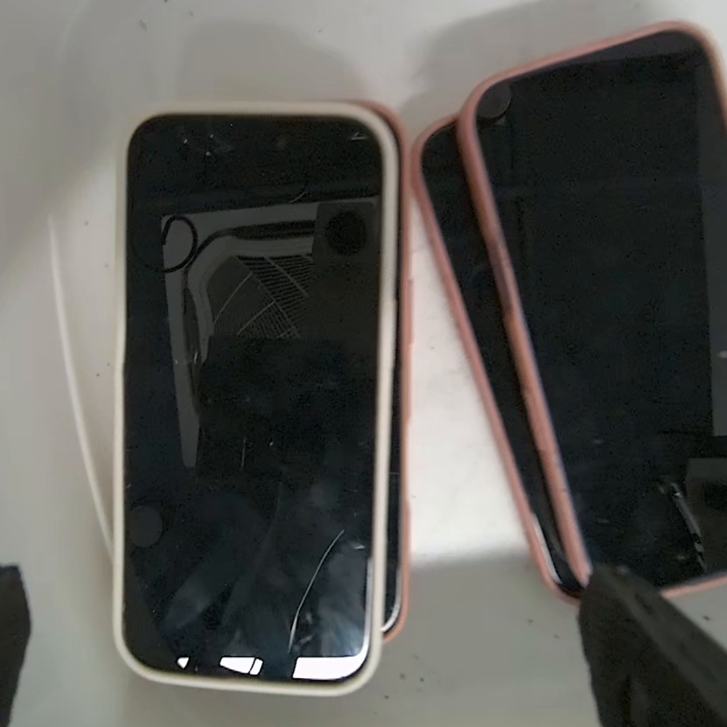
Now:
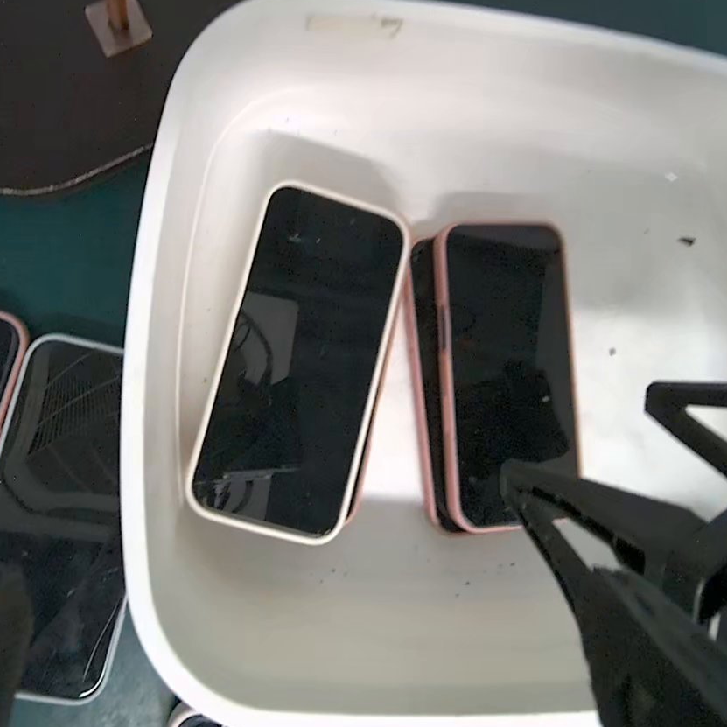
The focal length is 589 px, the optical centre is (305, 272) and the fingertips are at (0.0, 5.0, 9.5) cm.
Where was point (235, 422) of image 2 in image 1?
[171, 528]
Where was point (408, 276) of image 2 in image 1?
[411, 202]
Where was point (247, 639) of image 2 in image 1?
out of view
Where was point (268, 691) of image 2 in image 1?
out of view
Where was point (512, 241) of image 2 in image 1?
[600, 59]
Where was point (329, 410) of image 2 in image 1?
[313, 480]
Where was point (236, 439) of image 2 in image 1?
[178, 554]
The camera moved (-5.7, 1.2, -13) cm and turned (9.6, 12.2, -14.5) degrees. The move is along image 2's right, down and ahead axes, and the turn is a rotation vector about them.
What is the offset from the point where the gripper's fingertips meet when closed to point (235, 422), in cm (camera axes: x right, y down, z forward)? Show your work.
Match in image 1: (171, 528)
Lens distortion: small
Without the rotation = (171, 528) rotated by (-9.6, -12.2, 14.5) degrees = (-77, 617)
Parallax in x = -77 - 235 = -312 px
Pixels from centre = -77 - 305 = -382 px
Depth = (focal length * move right - pixels from centre * move ahead) / parallax = (589 * (-5.7) - (-382) * (-13)) / (-312) = (-3357.3 - 4966) / (-312) = -8323.3 / (-312) = 26.7 cm
Right of the camera: about -3.1 cm
Down from the camera: about 6.4 cm
From the fingertips = (right, down, depth) - fingertips = (-3.1, 6.4, 26.7) - (0.0, 5.0, 9.5) = (-3.1, 1.4, 17.2) cm
Between the fingers? no
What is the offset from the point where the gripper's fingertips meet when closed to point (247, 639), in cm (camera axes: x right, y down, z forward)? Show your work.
Match in image 1: out of view, so can't triangulate
Estimated depth: about 25.8 cm
Right of the camera: about -2.5 cm
Down from the camera: about 15.1 cm
From the fingertips = (right, down, depth) - fingertips = (-2.5, 15.1, 25.8) - (0.0, 5.0, 9.5) = (-2.5, 10.1, 16.3) cm
Between the fingers? no
